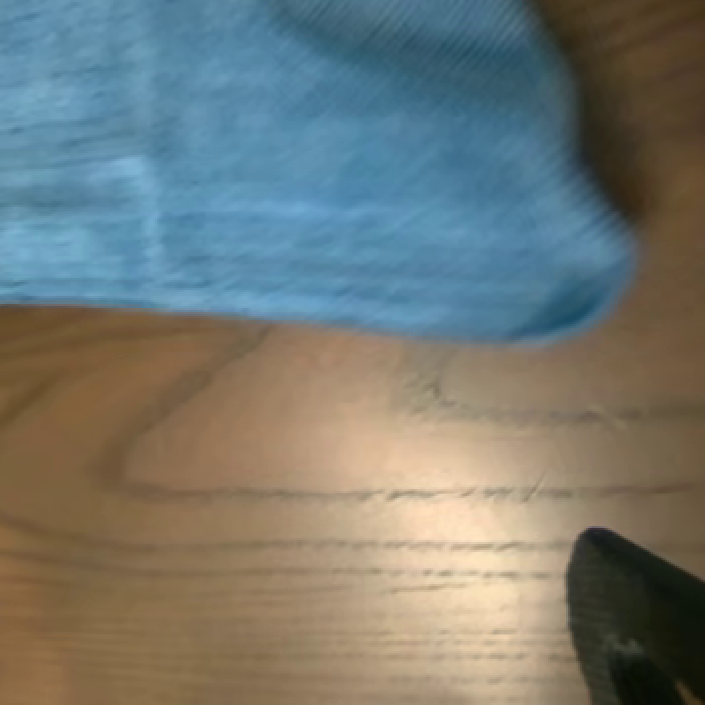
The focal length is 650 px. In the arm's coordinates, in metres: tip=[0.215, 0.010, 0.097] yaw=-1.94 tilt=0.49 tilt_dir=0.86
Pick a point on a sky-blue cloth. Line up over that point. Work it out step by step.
Sky-blue cloth: pixel (279, 155)
Going straight down, the gripper lands at: (437, 371)
Error right in the picture ≈ -0.049 m
Error up in the picture ≈ 0.063 m
Picture right, in the arm's axes = (cos(yaw), sin(yaw)) = (cos(-1.94), sin(-1.94)) = (-0.361, -0.933)
Picture up, in the arm's axes = (-sin(yaw), cos(yaw)) = (0.933, -0.361)
Move = error right × picture right + error up × picture up = -0.049 × (-0.361, -0.933) + 0.063 × (0.933, -0.361) = (0.076, 0.023) m
Goal = tip + move = (0.215, 0.010) + (0.076, 0.023) = (0.291, 0.033) m
Distance to move = √(0.076² + 0.023²) = 0.079 m
Lined up already (within 0.02 m)? 0.079 ≥ 0.02, so no
